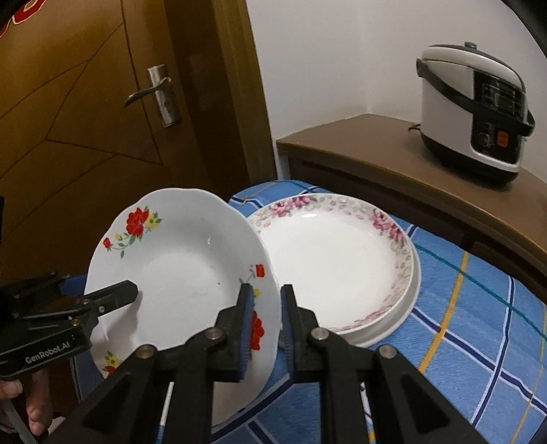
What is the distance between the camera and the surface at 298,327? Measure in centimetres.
The camera is 7.9 cm from the surface at 298,327.
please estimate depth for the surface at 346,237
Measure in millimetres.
Around 223 mm.
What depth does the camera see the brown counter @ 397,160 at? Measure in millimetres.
It's 281 mm away.
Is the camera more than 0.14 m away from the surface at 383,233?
Yes.
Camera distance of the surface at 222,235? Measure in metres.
0.131 m.
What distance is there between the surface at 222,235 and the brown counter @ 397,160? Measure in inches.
Around 10.9 in, point to point.
